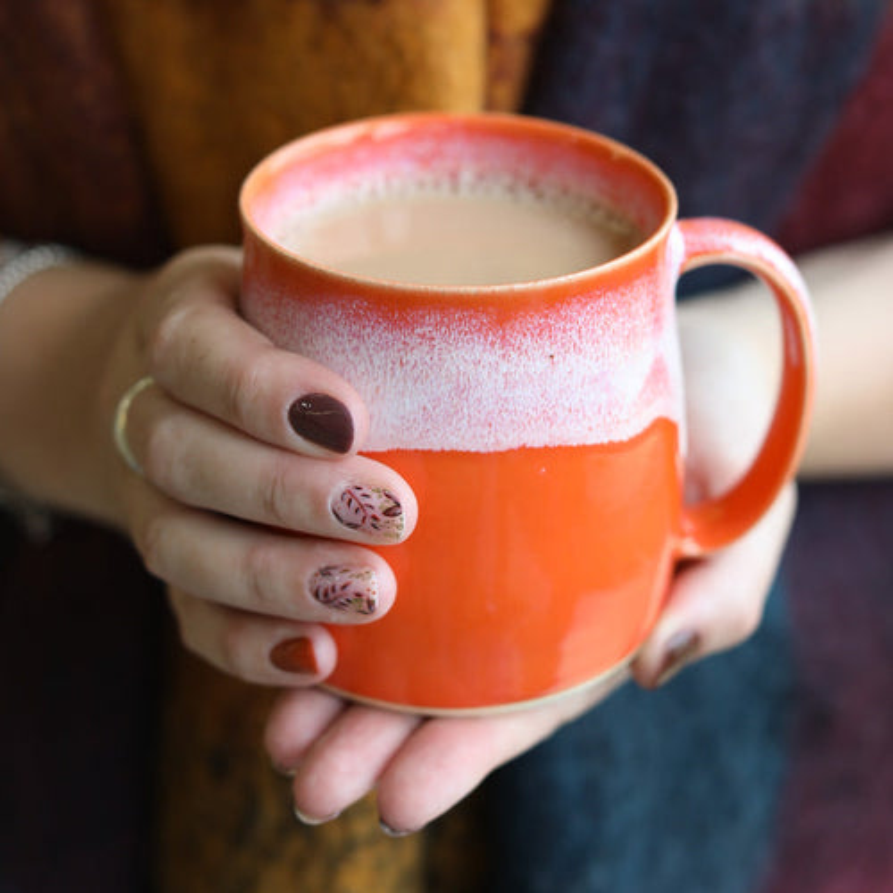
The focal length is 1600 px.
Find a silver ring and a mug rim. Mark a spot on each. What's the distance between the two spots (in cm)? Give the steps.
Silver ring: pixel (124, 422), depth ≈ 33.0 cm
Mug rim: pixel (456, 118), depth ≈ 32.4 cm
Difference across the image ≈ 9.2 cm
Depth difference = 33.0 - 32.4 = 0.6 cm
Total distance = √(difference across the image² + depth difference²) = √(9.2² + 0.6²) = 9.2 cm
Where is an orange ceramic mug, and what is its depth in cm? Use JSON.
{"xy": [509, 388], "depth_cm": 27.1}
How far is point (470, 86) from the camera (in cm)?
39.2
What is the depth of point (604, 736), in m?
0.399
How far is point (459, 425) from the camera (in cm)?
27.3
